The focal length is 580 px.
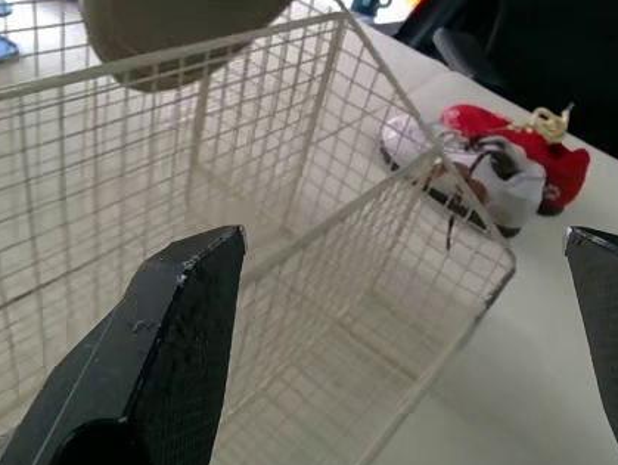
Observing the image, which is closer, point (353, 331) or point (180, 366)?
point (180, 366)

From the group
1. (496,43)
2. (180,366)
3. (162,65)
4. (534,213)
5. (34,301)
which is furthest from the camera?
(496,43)

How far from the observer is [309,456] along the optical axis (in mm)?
306

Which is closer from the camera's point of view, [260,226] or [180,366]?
[180,366]

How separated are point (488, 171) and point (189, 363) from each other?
43.7 centimetres

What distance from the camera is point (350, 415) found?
1.082ft

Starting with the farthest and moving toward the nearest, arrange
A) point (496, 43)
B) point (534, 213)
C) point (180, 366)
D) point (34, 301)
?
point (496, 43)
point (534, 213)
point (34, 301)
point (180, 366)

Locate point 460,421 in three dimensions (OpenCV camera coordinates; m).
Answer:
(0.090, 0.111, 0.344)

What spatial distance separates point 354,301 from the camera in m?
0.390

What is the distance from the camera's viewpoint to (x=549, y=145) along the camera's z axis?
532 mm

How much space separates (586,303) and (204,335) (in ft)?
0.205

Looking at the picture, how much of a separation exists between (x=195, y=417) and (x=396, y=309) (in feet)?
1.092

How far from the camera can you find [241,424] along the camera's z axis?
0.311 meters

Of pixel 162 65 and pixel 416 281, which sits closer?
pixel 162 65

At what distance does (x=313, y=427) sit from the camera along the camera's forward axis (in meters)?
0.319

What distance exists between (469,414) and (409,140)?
256 mm

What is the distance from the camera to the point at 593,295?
9.1 cm

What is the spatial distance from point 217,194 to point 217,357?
0.353 metres

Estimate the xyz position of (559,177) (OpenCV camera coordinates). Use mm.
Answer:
(233, -51, 522)

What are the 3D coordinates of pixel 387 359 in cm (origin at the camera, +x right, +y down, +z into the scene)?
(4.9, 7.9, 36.5)

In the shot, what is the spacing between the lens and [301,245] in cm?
24.1

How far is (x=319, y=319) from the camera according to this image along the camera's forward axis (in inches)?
14.62

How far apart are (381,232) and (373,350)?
7.6cm
